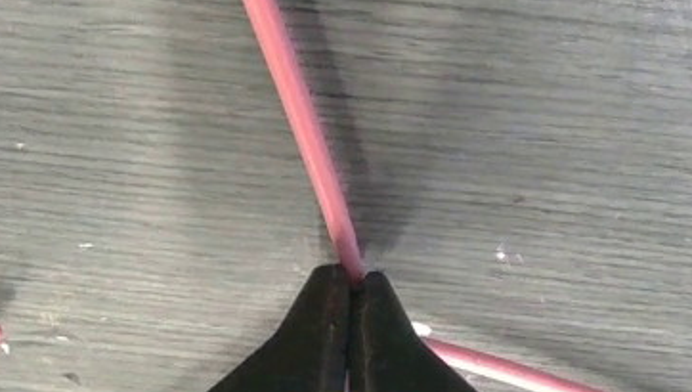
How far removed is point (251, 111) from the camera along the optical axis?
0.136 meters

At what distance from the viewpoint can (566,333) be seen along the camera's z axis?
0.164 m

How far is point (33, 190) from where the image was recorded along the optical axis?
14.9 cm

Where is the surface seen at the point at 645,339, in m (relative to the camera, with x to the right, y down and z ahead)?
(0.060, 0.029, 0.164)

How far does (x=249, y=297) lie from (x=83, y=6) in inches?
2.52

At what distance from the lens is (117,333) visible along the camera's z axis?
170 mm

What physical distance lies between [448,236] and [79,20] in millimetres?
72

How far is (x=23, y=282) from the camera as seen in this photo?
0.533 ft

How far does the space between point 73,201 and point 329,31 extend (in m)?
0.058

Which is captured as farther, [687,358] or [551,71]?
[687,358]

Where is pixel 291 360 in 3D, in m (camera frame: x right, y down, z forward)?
(-0.006, 0.019, 0.099)

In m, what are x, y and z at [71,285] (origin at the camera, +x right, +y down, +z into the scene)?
(-0.053, 0.017, 0.162)

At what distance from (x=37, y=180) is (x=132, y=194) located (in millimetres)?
17

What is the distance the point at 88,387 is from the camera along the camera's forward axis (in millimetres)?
181

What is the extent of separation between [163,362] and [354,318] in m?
0.071

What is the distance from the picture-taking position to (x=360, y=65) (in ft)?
0.428

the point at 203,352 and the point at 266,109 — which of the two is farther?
the point at 203,352

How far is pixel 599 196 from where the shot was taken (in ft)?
0.471

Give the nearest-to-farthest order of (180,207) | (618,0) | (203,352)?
(618,0), (180,207), (203,352)

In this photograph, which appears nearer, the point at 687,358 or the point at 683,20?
the point at 683,20

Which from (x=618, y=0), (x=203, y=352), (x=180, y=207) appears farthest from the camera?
(x=203, y=352)

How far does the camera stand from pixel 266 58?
130mm
